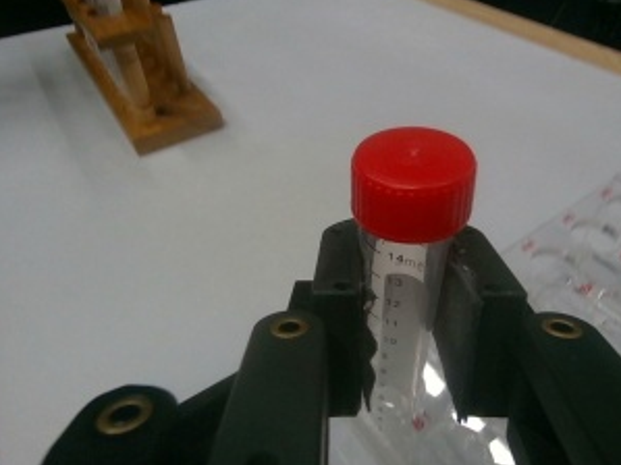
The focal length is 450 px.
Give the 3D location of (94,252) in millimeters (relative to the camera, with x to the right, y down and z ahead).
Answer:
(-123, 11, 272)

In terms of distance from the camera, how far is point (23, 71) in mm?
457

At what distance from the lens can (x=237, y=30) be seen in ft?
1.663

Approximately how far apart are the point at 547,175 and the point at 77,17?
337 millimetres

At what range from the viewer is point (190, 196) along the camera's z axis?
0.989 ft

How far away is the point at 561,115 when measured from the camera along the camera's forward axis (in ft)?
1.116

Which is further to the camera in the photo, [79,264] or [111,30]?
[111,30]

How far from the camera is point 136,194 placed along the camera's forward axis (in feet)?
1.011

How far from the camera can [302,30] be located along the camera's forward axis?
0.497 metres

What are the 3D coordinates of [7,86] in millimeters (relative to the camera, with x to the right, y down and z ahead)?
(-274, -133, 437)

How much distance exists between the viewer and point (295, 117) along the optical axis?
364 mm

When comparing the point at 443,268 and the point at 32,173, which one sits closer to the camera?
the point at 443,268

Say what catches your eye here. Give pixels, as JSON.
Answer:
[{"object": "red cap", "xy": [410, 187]}, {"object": "wooden rack", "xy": [144, 79]}]

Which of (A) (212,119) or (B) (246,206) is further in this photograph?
(A) (212,119)

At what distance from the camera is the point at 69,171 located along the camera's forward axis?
1.088ft

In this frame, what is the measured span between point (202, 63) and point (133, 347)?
12.46 inches

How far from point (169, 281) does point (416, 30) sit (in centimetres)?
38.7

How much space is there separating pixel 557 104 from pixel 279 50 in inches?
10.61
